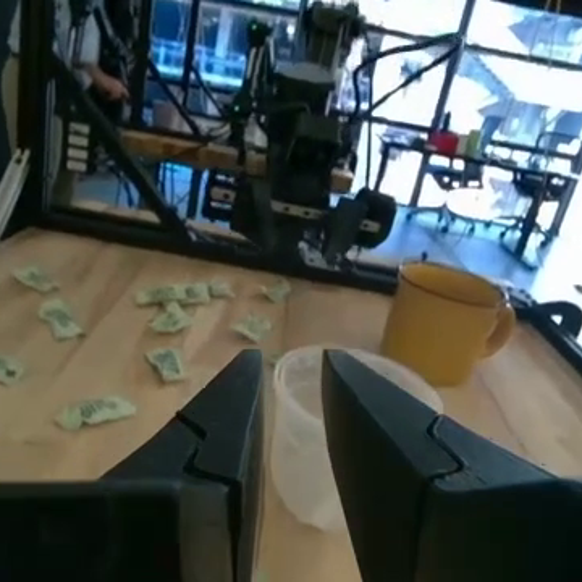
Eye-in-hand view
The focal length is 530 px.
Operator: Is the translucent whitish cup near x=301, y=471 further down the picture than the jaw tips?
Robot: yes
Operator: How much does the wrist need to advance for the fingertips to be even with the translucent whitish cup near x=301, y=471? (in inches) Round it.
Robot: 6
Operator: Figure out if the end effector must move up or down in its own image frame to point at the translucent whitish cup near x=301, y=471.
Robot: down
